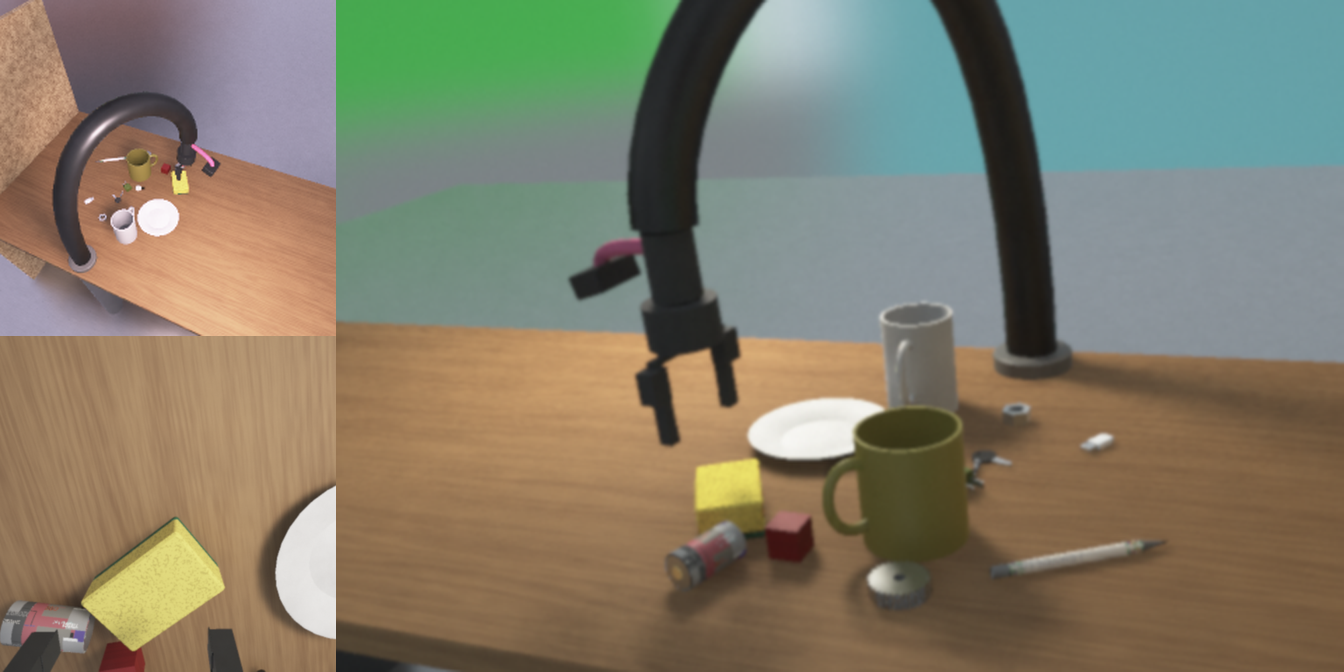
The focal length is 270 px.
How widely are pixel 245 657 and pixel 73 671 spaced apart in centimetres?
16.2

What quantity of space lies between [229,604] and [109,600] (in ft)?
0.348

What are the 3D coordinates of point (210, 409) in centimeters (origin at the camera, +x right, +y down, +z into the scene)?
(3.1, -6.8, 18.9)

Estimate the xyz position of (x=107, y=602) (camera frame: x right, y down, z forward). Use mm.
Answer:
(-42, 70, 195)

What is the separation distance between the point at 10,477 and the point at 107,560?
95mm

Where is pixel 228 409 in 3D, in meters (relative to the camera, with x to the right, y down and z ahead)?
(0.044, -0.068, 0.189)

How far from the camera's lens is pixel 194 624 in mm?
241

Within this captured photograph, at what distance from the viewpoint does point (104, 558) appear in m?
0.224

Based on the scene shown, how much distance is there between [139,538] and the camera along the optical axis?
0.219m

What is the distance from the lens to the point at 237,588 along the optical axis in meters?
0.230

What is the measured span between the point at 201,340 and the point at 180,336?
14mm

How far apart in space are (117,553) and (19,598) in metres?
0.094

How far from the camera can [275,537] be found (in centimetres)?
21.5

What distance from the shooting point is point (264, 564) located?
0.730ft

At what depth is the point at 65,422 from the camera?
0.195 meters

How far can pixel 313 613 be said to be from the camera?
0.725ft

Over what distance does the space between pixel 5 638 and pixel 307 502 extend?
0.828ft

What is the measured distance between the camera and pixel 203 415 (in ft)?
0.626
